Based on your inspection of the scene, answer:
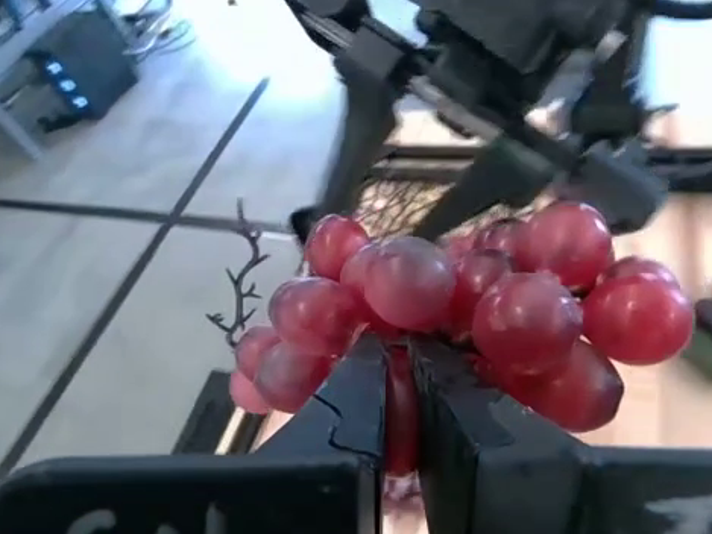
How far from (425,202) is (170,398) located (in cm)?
131.4

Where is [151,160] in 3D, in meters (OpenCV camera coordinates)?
(-1.133, -0.591, 2.685)

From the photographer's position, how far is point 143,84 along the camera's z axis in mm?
3287

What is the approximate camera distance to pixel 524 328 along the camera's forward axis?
0.088 metres

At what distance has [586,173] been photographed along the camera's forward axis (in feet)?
0.649

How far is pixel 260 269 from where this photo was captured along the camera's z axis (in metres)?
1.973

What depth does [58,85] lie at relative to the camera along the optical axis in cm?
298.8

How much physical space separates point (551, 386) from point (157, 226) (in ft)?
7.966

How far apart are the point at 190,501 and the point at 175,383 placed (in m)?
1.852

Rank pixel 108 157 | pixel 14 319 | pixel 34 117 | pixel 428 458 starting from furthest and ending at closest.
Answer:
pixel 34 117 → pixel 108 157 → pixel 14 319 → pixel 428 458

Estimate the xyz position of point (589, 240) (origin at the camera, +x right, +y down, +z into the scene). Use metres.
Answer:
(0.048, -0.005, 0.101)

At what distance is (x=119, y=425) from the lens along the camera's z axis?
1678 millimetres

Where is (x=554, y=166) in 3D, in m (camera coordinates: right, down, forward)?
(0.082, -0.042, 0.204)

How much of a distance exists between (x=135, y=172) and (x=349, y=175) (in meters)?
2.733

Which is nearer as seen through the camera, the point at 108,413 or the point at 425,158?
the point at 425,158

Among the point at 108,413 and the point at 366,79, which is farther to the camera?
the point at 108,413

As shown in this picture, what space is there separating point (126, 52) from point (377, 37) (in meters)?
3.739

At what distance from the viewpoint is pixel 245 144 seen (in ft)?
8.354

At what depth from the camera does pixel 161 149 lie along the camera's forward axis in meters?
2.726

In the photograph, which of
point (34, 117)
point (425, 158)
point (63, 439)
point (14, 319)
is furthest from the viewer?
point (34, 117)

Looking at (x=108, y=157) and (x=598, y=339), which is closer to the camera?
(x=598, y=339)

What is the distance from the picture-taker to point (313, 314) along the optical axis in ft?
0.349

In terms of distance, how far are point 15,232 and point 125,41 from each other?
163.6 centimetres
